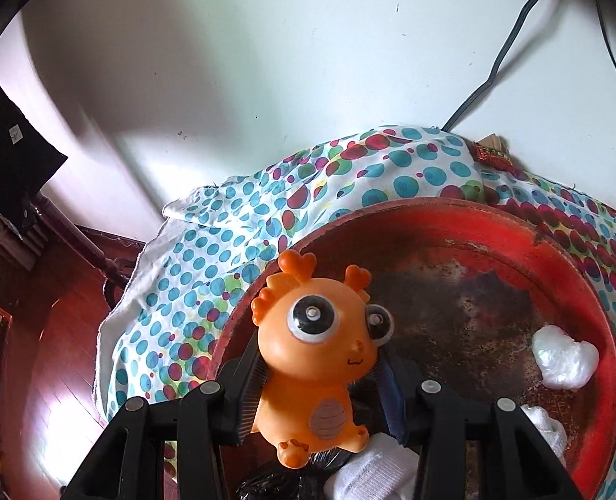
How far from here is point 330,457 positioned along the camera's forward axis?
0.355ft

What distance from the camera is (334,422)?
0.085 m

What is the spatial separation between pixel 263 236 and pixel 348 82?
0.224 meters

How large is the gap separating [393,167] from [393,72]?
0.426 feet

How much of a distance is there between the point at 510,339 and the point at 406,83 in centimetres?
28.8

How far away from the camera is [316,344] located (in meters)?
0.082

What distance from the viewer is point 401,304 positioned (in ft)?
0.612

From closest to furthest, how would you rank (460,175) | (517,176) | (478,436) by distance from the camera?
(478,436), (460,175), (517,176)

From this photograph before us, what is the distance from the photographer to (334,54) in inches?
9.88

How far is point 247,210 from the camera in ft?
1.300

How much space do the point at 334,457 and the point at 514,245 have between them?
214 millimetres

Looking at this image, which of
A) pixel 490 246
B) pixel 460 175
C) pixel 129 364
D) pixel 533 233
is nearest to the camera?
pixel 533 233

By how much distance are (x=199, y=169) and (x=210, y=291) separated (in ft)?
0.971

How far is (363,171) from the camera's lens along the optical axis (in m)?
0.244

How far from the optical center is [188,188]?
0.568m

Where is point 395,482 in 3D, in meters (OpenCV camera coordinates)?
(0.041, 0.111, 0.086)

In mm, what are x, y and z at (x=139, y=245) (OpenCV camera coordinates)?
(-745, -35, 1007)

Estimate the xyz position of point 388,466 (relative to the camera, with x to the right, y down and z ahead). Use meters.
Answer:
(0.040, 0.108, 0.096)

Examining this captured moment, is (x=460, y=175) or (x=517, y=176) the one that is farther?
(x=517, y=176)

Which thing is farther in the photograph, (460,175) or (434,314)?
(460,175)

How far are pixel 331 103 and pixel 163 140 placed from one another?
357mm

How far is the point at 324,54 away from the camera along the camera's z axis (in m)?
0.254

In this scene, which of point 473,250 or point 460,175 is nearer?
point 473,250
